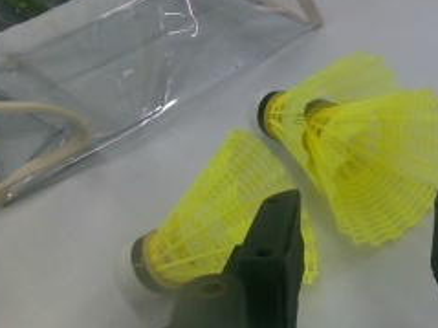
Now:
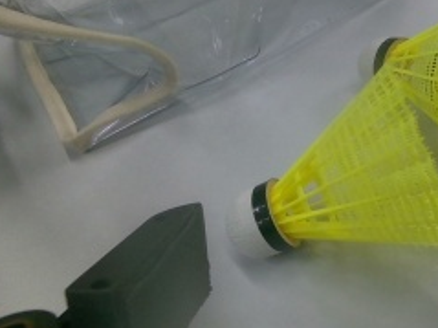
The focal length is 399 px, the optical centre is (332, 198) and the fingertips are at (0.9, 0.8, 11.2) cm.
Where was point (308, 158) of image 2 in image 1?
[176, 212]
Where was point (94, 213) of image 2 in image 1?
[6, 266]
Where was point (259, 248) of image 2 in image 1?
[143, 293]
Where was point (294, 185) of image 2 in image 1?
[164, 237]
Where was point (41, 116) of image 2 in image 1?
out of view
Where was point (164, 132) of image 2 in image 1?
[78, 183]
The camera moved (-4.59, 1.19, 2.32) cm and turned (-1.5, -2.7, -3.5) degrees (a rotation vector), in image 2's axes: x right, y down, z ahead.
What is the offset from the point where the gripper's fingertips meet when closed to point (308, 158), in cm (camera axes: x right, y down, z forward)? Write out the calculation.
Same point in image 1: (176, 212)
Lens distortion: small
With the camera's turn undone = (176, 212) rotated by (1.5, 2.7, 3.5) degrees = (197, 193)
Shift in x = 197 − 308 = -111 px
Pixels from centre = 197 − 332 = -135 px
Depth = (focal length × move right − pixels from centre × move ahead) / shift = (399 × (-4.59) − (-135) × 2.32) / (-111) = (-1831.41 − (-313.2)) / (-111) = -1518.21 / (-111) = 13.7 cm
Right of the camera = (x − centre x) × depth / focal length = (308 − 332) × 13.7 / 399 = -0.8 cm
Down from the camera = (y − centre y) × depth / focal length = (158 − 198) × 13.7 / 399 = -1.4 cm
Offset = (right, down, depth) − fingertips = (-0.8, -1.4, 13.7) − (0.9, 0.8, 11.2) = (-1.7, -2.2, 2.5) cm
Would the fingertips close on that exact spot? no
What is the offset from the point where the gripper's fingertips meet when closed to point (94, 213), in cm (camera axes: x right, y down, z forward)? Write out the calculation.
Same point in image 1: (6, 266)
Lens distortion: small
With the camera's turn undone = (6, 266) rotated by (1.5, 2.7, 3.5) degrees = (34, 234)
Shift in x = 34 − 94 = -60 px
Pixels from centre = 34 − 332 = -298 px
Depth = (focal length × move right − pixels from centre × move ahead) / shift = (399 × (-4.59) − (-298) × 2.32) / (-60) = (-1831.41 − (-691.36)) / (-60) = -1140.05 / (-60) = 19.0 cm
Right of the camera = (x − centre x) × depth / focal length = (94 − 332) × 19.0 / 399 = -11.3 cm
Down from the camera = (y − centre y) × depth / focal length = (213 − 198) × 19.0 / 399 = 0.7 cm
Offset = (right, down, depth) − fingertips = (-11.3, 0.7, 19.0) − (0.9, 0.8, 11.2) = (-12.2, -0.1, 7.8) cm
Would the fingertips close on that exact spot? no
